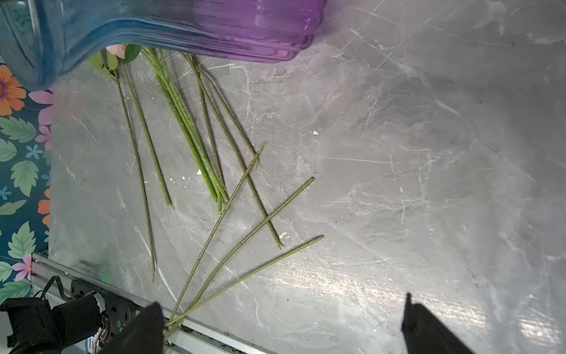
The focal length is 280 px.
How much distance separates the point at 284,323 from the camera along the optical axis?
1.057 feet

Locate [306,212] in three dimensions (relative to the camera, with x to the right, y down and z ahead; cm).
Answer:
(2.6, 3.5, 30.4)

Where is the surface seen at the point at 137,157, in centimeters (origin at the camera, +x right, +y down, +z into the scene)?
(-24.0, -3.2, 45.9)

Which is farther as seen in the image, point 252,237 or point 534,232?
point 252,237

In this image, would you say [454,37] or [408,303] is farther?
[408,303]

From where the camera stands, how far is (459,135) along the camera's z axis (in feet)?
0.756

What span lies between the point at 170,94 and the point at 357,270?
0.339 meters

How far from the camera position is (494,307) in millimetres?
224

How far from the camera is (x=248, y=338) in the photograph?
0.348 m

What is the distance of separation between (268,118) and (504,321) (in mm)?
273

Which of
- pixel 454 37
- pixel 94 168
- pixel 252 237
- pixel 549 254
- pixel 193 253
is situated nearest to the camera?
pixel 549 254

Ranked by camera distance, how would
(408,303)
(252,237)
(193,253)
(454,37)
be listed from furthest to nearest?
1. (193,253)
2. (252,237)
3. (408,303)
4. (454,37)

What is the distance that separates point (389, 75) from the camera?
25.6 centimetres

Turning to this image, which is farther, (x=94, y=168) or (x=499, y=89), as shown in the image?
(x=94, y=168)

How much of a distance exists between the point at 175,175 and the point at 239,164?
12.6 cm

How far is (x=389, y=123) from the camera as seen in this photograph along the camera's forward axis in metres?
0.258

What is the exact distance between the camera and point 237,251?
13.99 inches

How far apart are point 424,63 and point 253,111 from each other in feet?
0.616

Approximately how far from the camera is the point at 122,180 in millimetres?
484

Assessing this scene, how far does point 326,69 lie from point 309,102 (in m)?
0.037

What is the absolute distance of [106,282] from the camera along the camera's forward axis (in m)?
0.513

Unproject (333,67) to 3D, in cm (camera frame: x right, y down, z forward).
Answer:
(5.2, -10.7, 28.4)

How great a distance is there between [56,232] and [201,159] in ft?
1.542
